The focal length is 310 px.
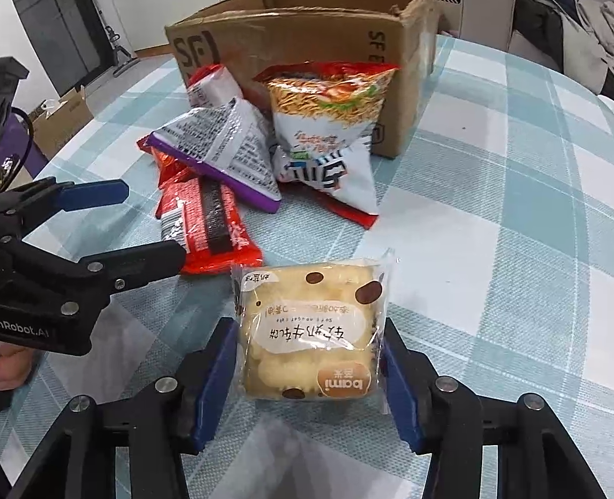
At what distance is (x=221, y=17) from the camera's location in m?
0.181

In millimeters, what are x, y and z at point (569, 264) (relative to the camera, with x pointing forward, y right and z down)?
(158, 185, 10)

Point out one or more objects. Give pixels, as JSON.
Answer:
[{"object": "clear-wrapped cream nougat cake", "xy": [309, 334]}]

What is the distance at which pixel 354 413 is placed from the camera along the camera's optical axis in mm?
137

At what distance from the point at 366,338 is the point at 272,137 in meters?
0.157

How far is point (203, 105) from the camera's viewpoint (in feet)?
0.773

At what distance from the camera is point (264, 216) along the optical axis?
215 mm

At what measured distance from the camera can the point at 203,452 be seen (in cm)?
13.1

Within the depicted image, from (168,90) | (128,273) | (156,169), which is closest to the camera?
(128,273)

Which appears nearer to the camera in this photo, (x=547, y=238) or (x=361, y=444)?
(x=361, y=444)

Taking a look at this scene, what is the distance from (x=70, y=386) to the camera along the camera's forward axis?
0.155m

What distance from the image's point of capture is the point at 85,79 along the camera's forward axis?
194.7cm

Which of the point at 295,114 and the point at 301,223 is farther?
the point at 301,223

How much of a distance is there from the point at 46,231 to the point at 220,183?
23.8 centimetres

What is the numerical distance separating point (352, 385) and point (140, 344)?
142mm

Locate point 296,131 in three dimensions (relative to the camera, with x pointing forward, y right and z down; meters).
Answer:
(0.172, -0.006, -0.069)

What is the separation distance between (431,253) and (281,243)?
0.314ft

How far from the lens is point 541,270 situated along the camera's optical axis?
0.528 ft
